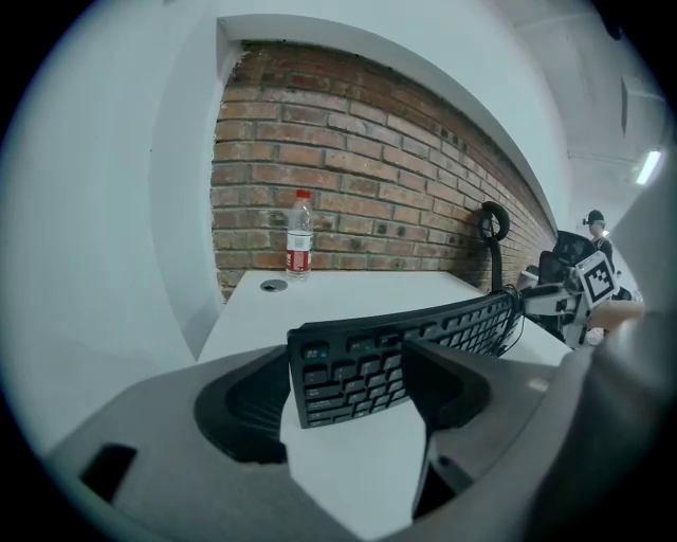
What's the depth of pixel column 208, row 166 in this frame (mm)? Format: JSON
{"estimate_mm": 293}
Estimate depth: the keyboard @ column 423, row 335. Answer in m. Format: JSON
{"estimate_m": 0.097}
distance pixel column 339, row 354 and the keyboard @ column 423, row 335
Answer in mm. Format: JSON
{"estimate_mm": 58}
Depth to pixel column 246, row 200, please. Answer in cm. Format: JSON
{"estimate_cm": 36.1}
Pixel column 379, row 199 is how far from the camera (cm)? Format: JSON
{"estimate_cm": 46.1}
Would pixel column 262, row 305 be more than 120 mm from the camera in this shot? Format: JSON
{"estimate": true}
